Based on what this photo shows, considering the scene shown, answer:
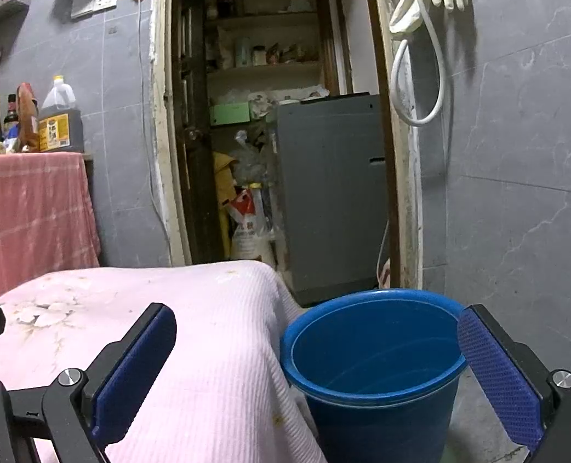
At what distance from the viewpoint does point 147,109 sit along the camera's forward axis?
0.868 meters

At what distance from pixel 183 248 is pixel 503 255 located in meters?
0.884

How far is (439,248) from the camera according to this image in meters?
1.007

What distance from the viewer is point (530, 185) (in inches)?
22.77

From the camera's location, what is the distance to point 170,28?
856 mm

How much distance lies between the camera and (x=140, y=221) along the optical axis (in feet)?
3.048

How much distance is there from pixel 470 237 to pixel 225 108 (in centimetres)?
160.2

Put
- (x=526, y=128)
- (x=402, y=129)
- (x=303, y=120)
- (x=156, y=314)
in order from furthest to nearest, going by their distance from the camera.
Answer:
(x=303, y=120), (x=402, y=129), (x=526, y=128), (x=156, y=314)

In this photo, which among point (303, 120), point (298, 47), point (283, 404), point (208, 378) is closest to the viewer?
point (208, 378)

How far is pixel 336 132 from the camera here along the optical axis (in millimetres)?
1284

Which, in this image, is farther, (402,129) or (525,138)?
(402,129)

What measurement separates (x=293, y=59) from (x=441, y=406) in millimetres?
2181

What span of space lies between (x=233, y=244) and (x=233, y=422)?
1.704 meters

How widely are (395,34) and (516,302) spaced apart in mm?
765

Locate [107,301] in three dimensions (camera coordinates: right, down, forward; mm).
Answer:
(-256, 102, 428)

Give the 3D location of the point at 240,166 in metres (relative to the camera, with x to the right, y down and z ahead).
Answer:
(-0.265, -0.374, 1.926)

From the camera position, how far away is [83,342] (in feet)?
0.932

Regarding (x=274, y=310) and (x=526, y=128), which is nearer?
(x=274, y=310)

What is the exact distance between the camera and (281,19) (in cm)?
198.2

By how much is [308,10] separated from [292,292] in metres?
1.843

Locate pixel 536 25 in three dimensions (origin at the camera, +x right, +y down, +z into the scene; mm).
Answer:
(495, -406, 434)

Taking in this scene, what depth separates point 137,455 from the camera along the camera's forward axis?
167 millimetres

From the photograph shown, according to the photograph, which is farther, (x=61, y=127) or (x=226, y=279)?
(x=61, y=127)
